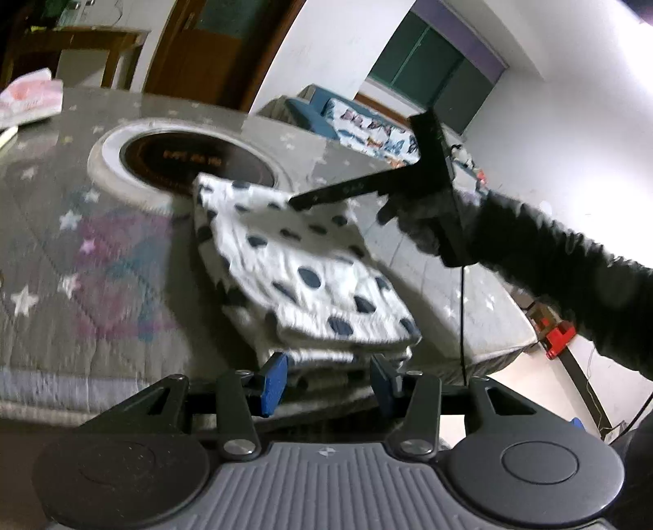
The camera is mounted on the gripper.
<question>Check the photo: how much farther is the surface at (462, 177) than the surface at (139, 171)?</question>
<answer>253 centimetres</answer>
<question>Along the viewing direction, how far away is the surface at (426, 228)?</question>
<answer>33 centimetres</answer>
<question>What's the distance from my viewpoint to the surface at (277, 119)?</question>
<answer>193 centimetres</answer>
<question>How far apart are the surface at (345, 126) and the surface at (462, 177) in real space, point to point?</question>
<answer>147 centimetres</answer>
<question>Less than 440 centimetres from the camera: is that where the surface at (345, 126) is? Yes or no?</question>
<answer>yes</answer>
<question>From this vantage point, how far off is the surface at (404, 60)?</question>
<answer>259 centimetres</answer>
